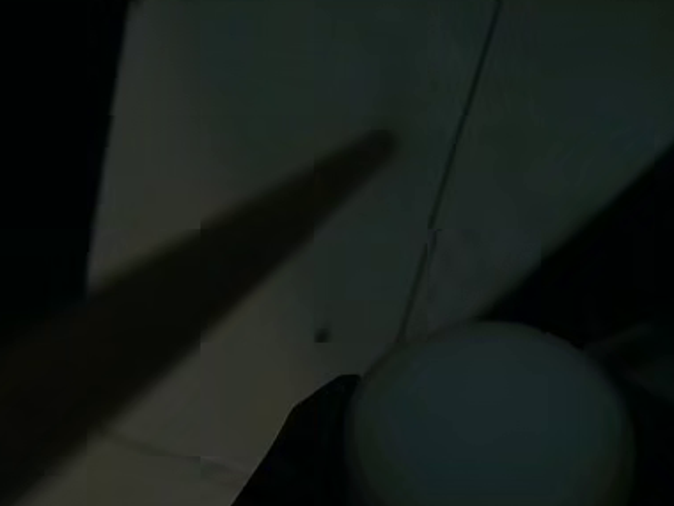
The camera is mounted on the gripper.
<question>Say the depth of the round white cap at (492, 457).</question>
<answer>It's about 76 mm away.</answer>
<question>Is the spot at (522, 405) more in the foreground than the spot at (490, 20)?</question>
<answer>Yes.</answer>
<question>For this image, determine the depth of the spot at (454, 137).</question>
<answer>That's 604 mm.</answer>
<question>What's the camera's distance to the spot at (557, 407)?</question>
<answer>Close to 79 mm.</answer>
<question>What's the camera depth reading for the spot at (506, 473)?</question>
<answer>The spot at (506, 473) sits about 74 mm away.</answer>
<question>Determine the additional camera distance of the spot at (469, 52) over the spot at (376, 423).</question>
<answer>Close to 505 mm.</answer>
